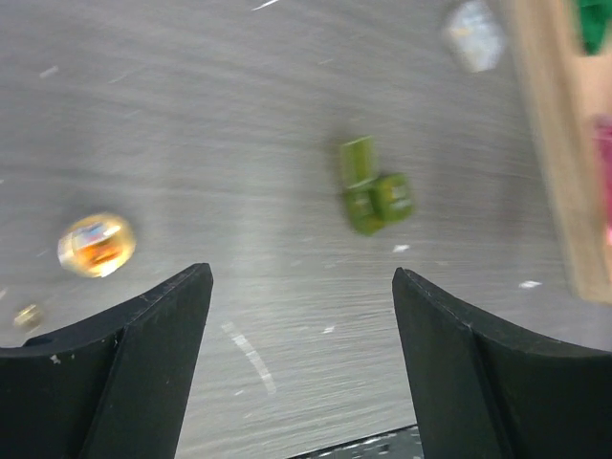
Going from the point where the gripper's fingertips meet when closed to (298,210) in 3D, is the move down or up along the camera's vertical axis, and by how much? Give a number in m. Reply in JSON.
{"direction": "up", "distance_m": 0.033}

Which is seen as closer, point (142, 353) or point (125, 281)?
point (142, 353)

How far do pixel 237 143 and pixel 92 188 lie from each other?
0.10 m

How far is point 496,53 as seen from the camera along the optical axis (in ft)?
1.35

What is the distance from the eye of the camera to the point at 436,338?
0.332ft

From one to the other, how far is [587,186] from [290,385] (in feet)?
1.36

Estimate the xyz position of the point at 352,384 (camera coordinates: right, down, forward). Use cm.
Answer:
(4.4, 14.7, 35.5)

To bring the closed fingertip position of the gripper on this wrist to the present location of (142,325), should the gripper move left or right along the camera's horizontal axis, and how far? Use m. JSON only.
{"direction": "left", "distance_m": 0.036}

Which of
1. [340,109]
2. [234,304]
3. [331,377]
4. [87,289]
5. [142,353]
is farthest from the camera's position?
[331,377]

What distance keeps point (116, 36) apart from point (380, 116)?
21.7cm

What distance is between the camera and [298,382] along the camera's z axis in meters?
0.33

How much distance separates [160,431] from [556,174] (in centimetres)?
52.4

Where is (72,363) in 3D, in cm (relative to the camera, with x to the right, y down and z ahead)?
(-3.8, 2.2, 6.0)

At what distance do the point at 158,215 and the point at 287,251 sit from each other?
10.4cm

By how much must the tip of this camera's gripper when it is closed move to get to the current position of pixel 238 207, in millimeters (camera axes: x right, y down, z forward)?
(-49, -34, 135)

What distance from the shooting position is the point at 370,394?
0.37m

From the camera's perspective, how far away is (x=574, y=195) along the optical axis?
0.46 m

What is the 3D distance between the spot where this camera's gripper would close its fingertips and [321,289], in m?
0.18

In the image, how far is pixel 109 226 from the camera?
23.0 cm

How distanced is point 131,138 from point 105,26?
69 mm

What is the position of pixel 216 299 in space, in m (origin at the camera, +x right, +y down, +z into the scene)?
(-0.068, 0.052, 0.283)

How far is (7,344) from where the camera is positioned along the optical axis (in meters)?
0.22

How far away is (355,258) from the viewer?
34.3 cm

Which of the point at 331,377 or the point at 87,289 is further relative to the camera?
the point at 331,377

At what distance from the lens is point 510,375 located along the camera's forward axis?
66 mm

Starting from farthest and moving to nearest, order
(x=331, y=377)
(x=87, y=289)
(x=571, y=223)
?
(x=571, y=223) → (x=331, y=377) → (x=87, y=289)
